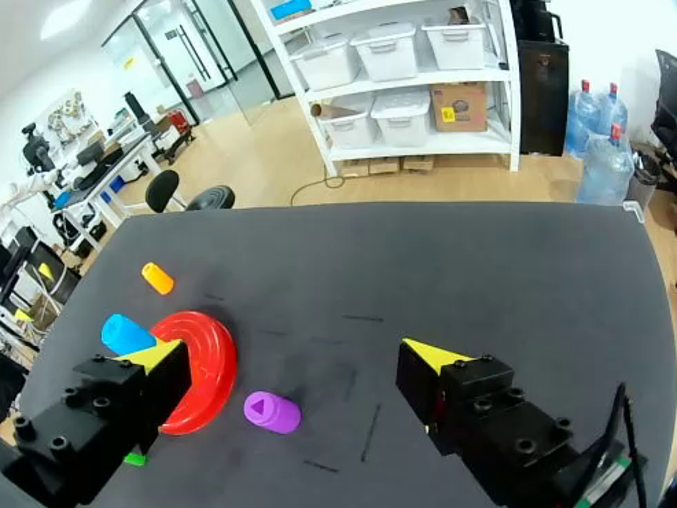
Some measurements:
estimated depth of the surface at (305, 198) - 1.73 m.
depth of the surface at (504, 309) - 0.26 m.
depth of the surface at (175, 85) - 3.20 m.
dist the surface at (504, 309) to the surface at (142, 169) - 4.20 m.
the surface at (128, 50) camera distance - 2.73 m.
